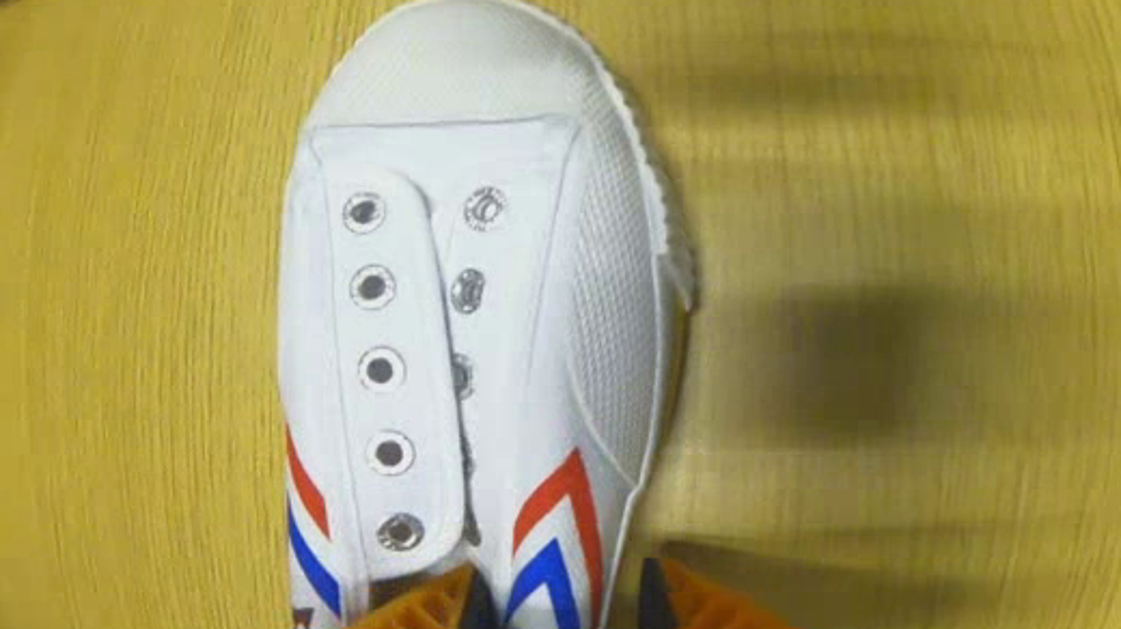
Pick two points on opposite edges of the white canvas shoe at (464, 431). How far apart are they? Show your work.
Actual size ≈ 7.7 cm
Edges: (289, 431), (662, 431)
Size in the image = 662 − 289 = 373 px
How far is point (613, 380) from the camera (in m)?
0.131
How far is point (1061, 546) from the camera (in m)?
0.137
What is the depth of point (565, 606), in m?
0.126
